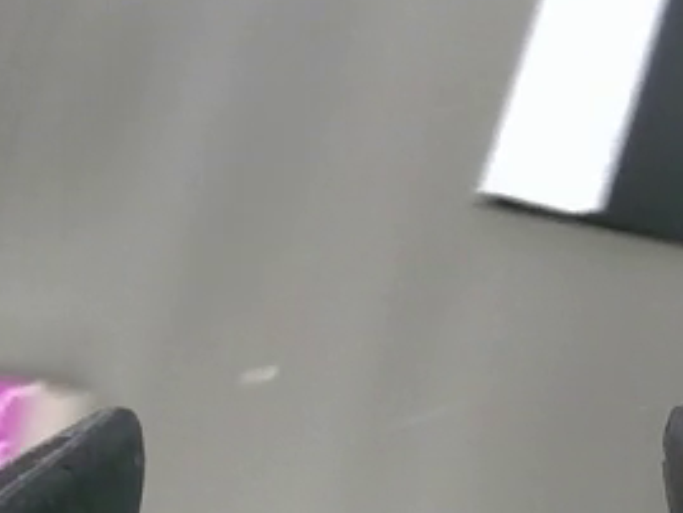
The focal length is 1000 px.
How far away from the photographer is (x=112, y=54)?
0.489 meters

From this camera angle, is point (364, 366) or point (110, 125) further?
point (110, 125)

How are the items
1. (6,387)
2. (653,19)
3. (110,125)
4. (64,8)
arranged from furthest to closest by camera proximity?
(64,8) > (110,125) > (6,387) > (653,19)

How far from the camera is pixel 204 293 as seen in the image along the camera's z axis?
421 mm

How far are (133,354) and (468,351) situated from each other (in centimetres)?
14.9

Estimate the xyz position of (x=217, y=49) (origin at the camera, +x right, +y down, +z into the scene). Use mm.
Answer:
(-56, -94, 461)

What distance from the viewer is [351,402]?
0.376 m

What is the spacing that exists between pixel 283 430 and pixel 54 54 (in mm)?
237

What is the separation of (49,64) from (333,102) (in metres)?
0.165

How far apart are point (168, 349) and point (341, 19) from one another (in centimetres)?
15.9

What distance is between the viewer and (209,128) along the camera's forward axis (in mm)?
448

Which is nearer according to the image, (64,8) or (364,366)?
(364,366)

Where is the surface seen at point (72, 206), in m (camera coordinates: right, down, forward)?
(-0.122, -0.022, 0.468)

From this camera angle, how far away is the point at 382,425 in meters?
0.367

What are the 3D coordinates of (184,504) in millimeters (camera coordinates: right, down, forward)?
(-61, 97, 394)

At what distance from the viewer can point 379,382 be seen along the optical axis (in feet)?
1.224

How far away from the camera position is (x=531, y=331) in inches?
13.90

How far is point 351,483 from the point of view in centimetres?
36.5

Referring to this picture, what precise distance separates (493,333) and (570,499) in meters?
0.066

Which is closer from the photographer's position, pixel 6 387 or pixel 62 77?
pixel 6 387

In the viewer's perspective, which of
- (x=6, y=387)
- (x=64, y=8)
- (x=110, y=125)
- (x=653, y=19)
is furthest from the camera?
(x=64, y=8)

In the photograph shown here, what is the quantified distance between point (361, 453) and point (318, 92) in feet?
0.511

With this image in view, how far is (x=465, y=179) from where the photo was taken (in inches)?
15.12
